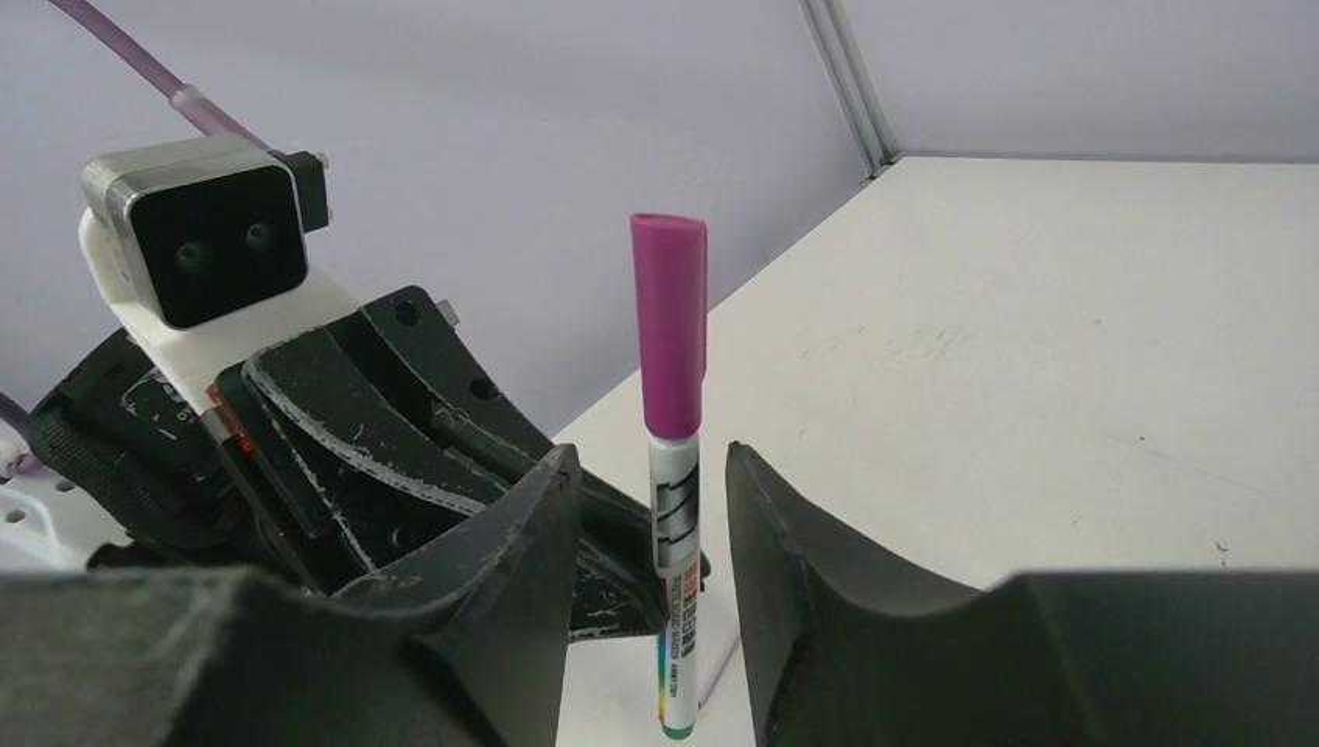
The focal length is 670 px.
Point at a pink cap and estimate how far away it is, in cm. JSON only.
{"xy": [671, 260], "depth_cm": 10.5}
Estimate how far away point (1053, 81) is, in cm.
57.4
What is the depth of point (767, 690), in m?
0.091
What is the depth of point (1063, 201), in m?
0.541
